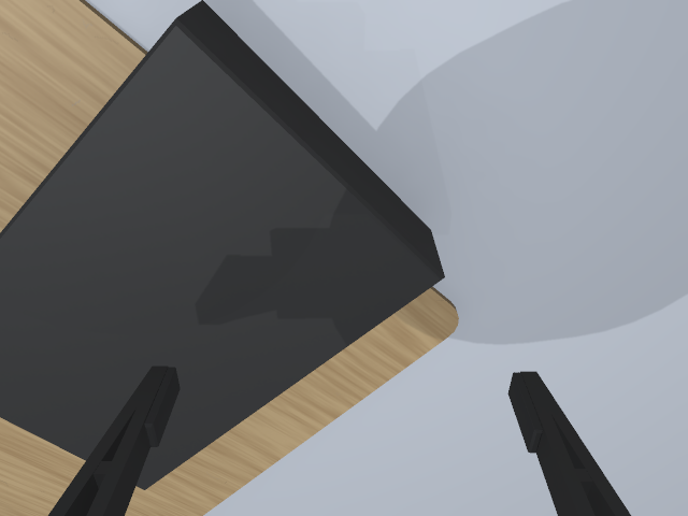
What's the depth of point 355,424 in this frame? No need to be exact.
19cm
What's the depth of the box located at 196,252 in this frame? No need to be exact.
12cm
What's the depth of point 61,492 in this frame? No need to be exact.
21cm
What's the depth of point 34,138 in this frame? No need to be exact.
13cm
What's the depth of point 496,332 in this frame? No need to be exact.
17cm
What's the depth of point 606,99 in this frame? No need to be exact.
13cm
